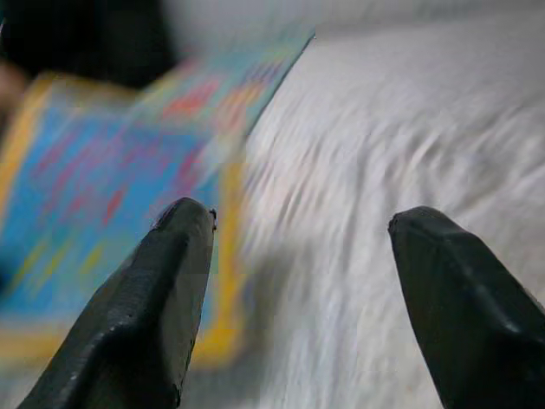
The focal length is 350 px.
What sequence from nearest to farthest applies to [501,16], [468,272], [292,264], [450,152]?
[468,272] < [292,264] < [450,152] < [501,16]

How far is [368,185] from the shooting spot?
0.44 meters

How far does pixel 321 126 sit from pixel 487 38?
1.933 feet

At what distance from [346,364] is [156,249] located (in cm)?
23.0

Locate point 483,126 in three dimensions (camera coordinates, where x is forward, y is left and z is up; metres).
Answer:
(0.503, -0.300, 0.112)

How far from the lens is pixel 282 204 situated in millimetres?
446

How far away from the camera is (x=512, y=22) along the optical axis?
94.8cm

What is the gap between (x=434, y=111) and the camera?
576mm

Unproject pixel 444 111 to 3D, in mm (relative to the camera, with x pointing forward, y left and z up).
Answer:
(569, -277, 150)

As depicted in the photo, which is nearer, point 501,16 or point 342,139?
point 342,139

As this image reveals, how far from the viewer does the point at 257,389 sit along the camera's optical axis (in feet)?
0.84

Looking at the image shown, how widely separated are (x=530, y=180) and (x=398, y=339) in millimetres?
256

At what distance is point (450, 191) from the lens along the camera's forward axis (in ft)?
1.30

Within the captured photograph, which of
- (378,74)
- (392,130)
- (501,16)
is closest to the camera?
(392,130)

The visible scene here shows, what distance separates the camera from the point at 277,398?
0.25 metres

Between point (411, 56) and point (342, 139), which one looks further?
point (411, 56)

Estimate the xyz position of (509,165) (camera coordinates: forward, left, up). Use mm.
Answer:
(416, -280, 46)

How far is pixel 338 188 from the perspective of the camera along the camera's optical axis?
0.45 metres

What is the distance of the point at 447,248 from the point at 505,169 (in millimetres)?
417

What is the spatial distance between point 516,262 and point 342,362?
0.570 ft

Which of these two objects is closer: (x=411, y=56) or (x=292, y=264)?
(x=292, y=264)

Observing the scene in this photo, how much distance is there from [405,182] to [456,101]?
0.851ft

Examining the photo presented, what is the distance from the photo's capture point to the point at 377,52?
96.2 cm
